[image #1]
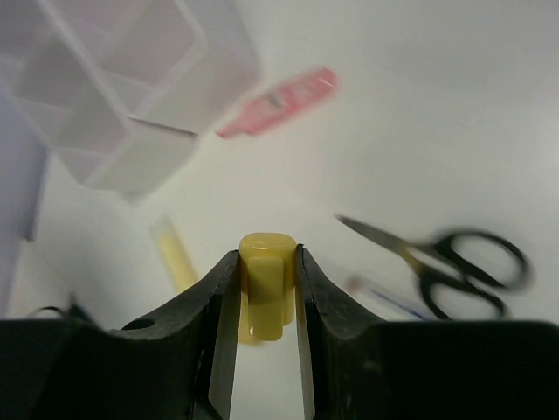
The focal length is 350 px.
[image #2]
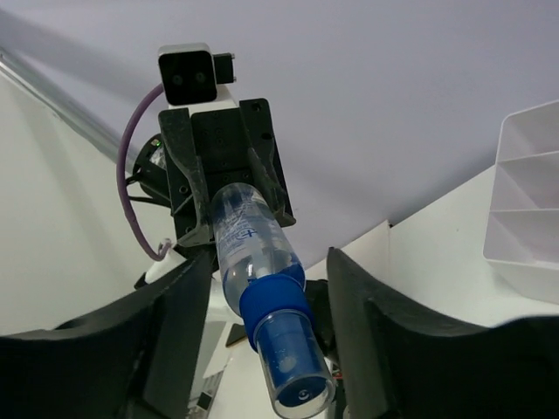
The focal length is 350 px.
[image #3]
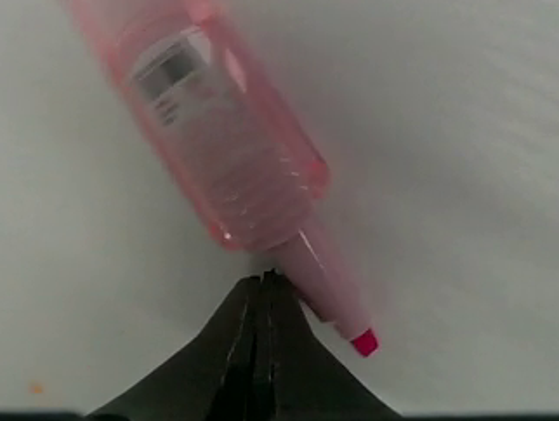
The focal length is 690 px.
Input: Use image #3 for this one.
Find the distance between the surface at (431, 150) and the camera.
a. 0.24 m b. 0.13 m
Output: b. 0.13 m
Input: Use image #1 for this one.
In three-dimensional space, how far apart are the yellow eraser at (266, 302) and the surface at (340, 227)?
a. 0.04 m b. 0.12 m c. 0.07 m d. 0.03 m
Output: b. 0.12 m
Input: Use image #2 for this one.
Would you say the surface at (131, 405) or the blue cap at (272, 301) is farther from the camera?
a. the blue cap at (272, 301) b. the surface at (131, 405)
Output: a. the blue cap at (272, 301)
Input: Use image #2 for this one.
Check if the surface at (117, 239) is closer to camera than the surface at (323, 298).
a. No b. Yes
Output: a. No
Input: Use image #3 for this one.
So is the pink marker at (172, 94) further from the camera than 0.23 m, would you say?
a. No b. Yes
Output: a. No
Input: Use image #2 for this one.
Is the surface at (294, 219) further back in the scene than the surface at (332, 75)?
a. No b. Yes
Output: a. No
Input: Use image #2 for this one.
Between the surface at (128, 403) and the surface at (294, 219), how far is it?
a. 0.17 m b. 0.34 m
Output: a. 0.17 m
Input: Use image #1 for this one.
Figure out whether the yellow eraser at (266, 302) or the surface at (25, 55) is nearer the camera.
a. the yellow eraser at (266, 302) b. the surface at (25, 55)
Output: a. the yellow eraser at (266, 302)
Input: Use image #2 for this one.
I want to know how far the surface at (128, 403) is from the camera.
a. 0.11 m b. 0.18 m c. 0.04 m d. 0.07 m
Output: d. 0.07 m
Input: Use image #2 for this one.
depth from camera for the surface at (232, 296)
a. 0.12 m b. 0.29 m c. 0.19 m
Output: a. 0.12 m
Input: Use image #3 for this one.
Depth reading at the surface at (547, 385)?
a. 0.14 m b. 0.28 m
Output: a. 0.14 m
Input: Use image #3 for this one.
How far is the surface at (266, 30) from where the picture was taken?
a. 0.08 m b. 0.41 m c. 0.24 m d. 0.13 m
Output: d. 0.13 m
